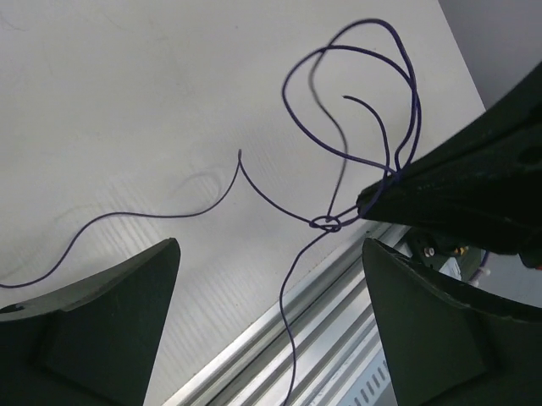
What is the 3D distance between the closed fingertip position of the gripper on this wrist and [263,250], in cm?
17.7

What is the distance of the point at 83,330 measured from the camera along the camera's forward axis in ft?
0.253

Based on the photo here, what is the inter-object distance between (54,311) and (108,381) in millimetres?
30

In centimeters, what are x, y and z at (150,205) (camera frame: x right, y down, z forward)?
(-9.4, -0.5, 28.0)

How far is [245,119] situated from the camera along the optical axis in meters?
0.335

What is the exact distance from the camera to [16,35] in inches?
9.90

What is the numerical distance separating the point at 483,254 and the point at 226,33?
494 mm

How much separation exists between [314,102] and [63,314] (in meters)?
0.361

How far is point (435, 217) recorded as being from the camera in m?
0.163

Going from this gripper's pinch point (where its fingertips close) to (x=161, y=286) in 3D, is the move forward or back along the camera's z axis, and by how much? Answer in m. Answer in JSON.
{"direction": "back", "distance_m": 0.023}

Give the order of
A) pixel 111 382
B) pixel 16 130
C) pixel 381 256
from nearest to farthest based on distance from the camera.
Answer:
pixel 111 382, pixel 381 256, pixel 16 130

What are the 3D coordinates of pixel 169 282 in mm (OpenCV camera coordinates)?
(-38, 29, 137)

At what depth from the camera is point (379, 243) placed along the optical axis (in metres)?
0.132

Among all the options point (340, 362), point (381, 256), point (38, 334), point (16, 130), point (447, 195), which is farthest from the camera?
point (340, 362)

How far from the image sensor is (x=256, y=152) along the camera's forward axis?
0.336 metres

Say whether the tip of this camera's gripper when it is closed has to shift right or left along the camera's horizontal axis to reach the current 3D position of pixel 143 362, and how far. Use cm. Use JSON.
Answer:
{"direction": "left", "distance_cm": 3.8}

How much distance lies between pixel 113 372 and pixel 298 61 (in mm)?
373

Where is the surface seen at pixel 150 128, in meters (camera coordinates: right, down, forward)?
(-0.098, -0.073, 0.289)

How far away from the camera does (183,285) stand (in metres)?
0.285

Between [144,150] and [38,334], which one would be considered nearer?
[38,334]

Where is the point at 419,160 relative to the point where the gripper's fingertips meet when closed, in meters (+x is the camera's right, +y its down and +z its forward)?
(0.082, -0.043, 0.016)

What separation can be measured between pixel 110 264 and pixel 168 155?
0.104 m

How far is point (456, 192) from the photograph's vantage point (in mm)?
151

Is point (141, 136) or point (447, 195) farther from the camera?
point (141, 136)

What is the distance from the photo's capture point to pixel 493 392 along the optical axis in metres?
0.062

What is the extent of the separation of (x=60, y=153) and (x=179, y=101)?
110 millimetres

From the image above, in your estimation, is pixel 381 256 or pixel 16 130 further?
pixel 16 130
